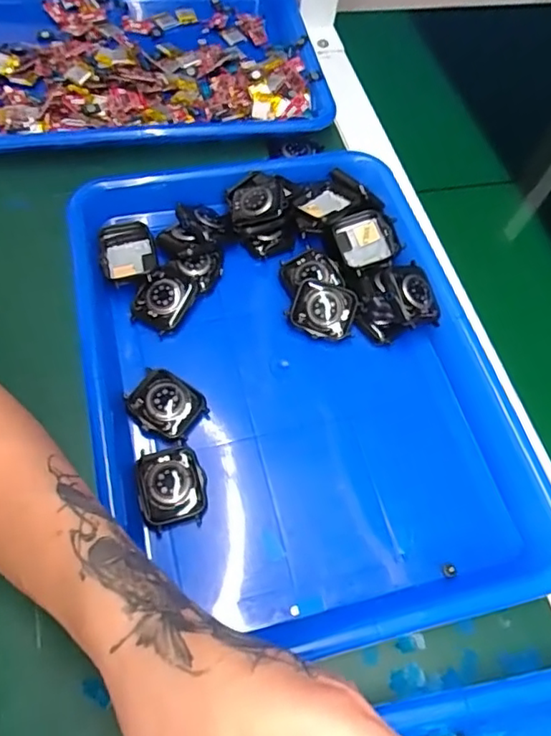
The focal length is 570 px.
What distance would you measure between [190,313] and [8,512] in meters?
0.184

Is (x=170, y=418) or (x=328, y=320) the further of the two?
(x=328, y=320)

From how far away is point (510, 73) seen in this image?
0.726 meters

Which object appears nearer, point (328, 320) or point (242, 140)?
point (328, 320)

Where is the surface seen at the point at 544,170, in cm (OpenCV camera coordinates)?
(40.3, -29.7, 85.8)

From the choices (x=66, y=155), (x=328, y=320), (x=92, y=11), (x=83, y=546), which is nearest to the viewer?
(x=83, y=546)

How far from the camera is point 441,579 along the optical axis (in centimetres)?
33.0

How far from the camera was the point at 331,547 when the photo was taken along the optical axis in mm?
337

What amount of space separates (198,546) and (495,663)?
0.171m

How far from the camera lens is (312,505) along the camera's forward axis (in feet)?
1.140

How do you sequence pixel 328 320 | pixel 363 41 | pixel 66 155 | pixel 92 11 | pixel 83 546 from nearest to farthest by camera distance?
1. pixel 83 546
2. pixel 328 320
3. pixel 66 155
4. pixel 92 11
5. pixel 363 41

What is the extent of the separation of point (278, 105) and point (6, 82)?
0.236m

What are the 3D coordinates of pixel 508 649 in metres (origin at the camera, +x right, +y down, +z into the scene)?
(0.125, 0.151, 0.326)

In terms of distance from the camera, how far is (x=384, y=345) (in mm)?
395

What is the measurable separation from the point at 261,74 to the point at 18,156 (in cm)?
22.0

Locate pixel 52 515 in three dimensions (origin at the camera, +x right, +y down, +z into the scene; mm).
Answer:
(-95, 62, 242)

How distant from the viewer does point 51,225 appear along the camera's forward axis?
1.454 ft

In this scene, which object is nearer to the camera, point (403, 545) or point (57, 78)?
point (403, 545)

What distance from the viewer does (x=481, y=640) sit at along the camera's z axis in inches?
12.86

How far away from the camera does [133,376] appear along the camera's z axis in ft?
1.195

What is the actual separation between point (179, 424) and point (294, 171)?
0.221m

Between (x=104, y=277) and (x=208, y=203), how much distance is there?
10.5cm

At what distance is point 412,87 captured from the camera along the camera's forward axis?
718 mm
